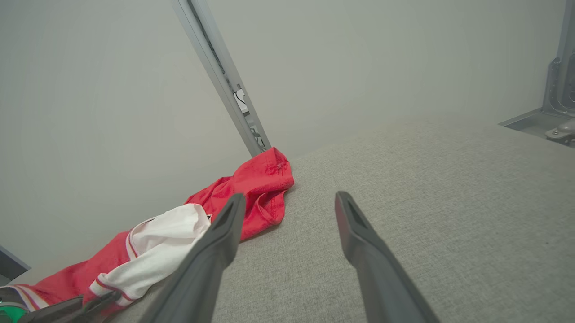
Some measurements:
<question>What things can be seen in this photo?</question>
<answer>Gripper fingers, cloth, grey surface, metal posts, pale wall</answer>
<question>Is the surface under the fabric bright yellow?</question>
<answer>No, the surface under the fabric is grey.</answer>
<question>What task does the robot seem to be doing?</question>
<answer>Handling or folding clothing</answer>
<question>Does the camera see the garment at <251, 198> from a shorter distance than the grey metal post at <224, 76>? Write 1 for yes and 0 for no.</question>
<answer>1</answer>
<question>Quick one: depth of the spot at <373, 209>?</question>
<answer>22.7 cm</answer>
